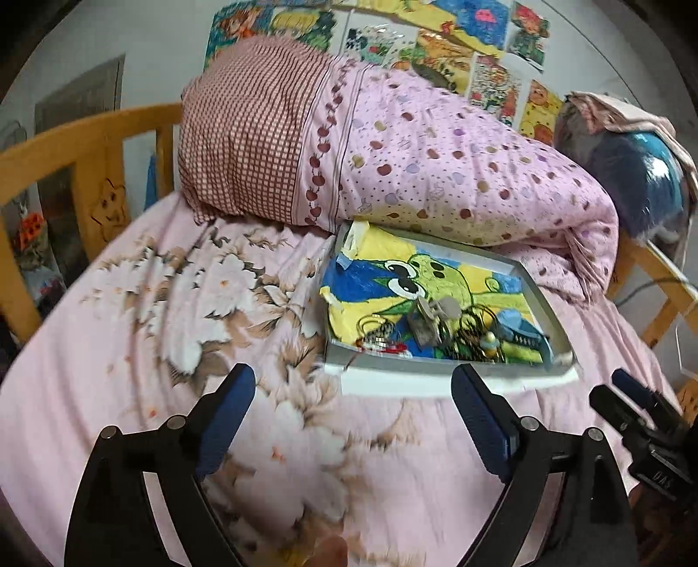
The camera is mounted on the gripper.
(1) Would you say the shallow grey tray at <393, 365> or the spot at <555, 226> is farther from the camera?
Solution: The spot at <555, 226>.
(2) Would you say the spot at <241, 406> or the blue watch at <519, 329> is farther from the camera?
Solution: The blue watch at <519, 329>.
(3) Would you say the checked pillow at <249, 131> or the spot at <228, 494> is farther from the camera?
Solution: The checked pillow at <249, 131>.
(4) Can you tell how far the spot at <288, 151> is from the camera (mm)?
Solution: 338 mm.
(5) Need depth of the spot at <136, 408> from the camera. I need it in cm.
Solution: 14.7 cm.
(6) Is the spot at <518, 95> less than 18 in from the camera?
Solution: No.
